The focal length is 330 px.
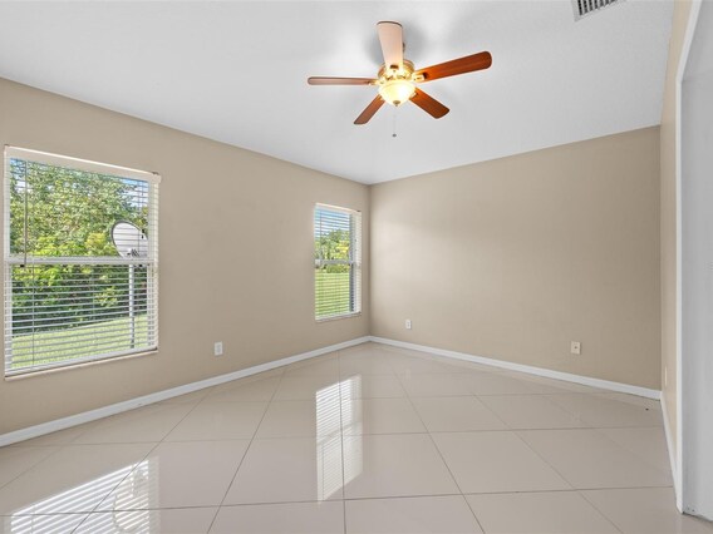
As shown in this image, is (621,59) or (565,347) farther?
(565,347)

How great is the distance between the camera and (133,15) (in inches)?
66.4

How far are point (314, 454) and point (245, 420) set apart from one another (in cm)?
75

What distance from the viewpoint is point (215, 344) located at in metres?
3.30

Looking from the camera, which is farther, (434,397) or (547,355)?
(547,355)

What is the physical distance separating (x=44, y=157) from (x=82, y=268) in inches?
32.7

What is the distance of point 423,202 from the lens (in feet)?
14.8

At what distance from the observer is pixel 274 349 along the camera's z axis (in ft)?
12.6

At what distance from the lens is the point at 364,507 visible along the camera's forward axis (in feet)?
5.40

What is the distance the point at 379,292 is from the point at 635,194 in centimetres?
312

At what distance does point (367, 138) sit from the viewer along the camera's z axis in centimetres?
329

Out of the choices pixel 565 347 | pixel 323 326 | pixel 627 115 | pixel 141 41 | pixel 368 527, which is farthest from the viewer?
pixel 323 326

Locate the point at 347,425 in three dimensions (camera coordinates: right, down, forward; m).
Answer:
(-0.07, 1.19, 2.48)

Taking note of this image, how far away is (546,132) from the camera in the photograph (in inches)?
124

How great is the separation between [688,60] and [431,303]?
334cm

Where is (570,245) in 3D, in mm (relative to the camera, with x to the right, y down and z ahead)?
(2183, -224, 3416)

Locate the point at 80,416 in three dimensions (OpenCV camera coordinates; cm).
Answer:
(-208, 113, 246)

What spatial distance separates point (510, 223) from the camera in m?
3.79

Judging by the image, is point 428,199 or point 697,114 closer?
point 697,114

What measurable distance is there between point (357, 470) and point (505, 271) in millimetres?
2802

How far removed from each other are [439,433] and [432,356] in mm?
2023

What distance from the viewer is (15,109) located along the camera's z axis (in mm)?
2216

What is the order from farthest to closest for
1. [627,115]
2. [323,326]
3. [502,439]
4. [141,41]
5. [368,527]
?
[323,326] > [627,115] > [502,439] > [141,41] > [368,527]
